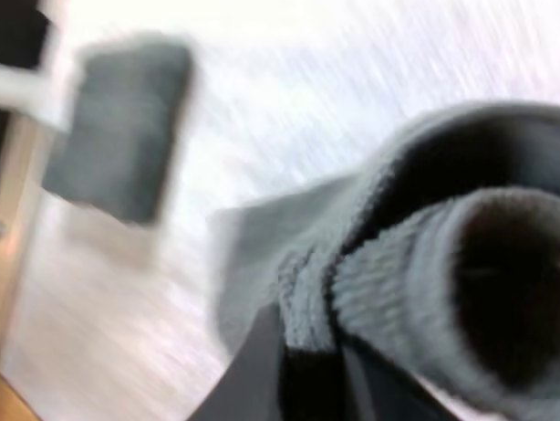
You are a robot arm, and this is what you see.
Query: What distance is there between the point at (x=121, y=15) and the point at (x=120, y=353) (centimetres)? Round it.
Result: 30
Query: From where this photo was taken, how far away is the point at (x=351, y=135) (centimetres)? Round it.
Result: 34
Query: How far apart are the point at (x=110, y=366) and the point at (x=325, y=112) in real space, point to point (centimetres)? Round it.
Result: 28
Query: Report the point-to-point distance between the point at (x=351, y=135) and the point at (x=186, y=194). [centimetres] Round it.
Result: 15
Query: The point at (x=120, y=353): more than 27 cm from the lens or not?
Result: Yep.
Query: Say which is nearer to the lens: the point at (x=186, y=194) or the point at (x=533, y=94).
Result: point at (x=533, y=94)
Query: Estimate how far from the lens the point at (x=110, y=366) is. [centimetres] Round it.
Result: 46
